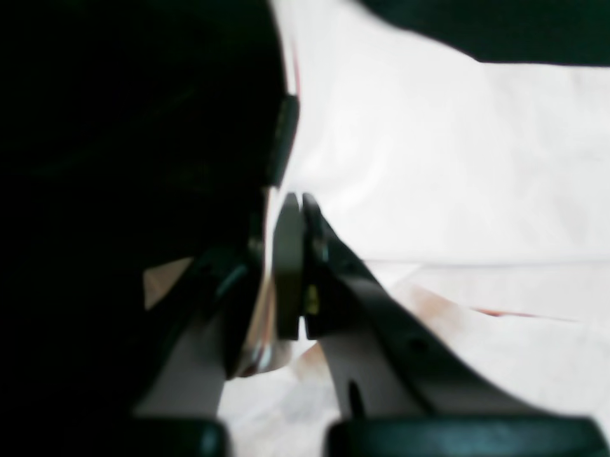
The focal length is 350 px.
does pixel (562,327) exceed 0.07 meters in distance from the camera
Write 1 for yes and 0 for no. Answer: 1
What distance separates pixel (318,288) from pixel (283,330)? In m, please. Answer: My estimate is 0.017 meters.
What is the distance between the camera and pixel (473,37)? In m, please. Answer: 0.175 meters, roughly.
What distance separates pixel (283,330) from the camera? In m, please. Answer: The camera is 0.102 meters from pixel (283,330).
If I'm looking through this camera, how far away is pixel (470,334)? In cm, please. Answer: It's about 18.1 centimeters away.
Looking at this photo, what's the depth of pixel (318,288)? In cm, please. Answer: Looks like 9.7 centimeters.
